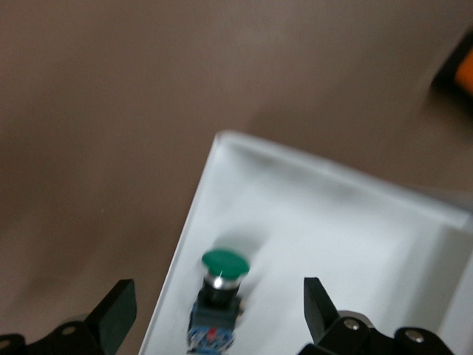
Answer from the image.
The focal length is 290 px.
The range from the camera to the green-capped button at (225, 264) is 28.3 cm.
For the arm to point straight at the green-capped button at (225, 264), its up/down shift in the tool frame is 3.9 cm down.
